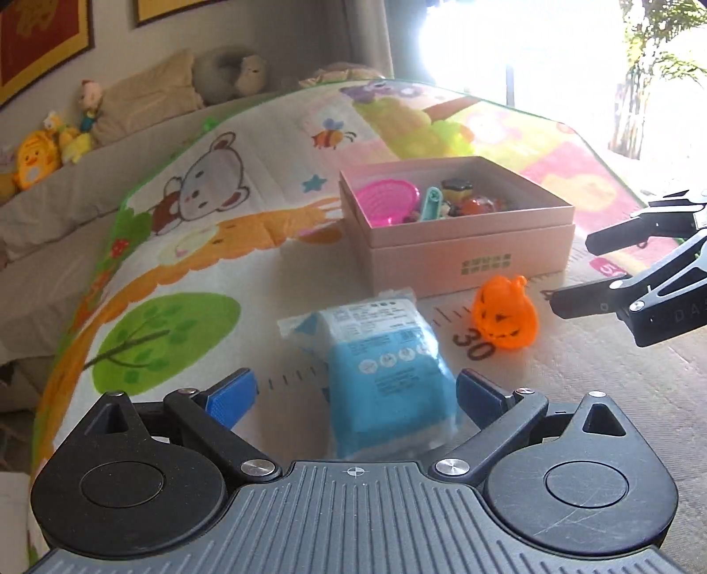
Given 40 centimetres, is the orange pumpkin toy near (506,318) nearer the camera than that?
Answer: yes
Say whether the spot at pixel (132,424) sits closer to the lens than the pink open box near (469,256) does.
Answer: yes
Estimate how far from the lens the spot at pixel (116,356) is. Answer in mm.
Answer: 243 millimetres
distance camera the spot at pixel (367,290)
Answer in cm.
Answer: 29.0 centimetres
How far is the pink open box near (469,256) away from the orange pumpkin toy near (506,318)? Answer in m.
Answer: 0.068 metres
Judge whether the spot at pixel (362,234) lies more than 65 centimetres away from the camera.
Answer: no
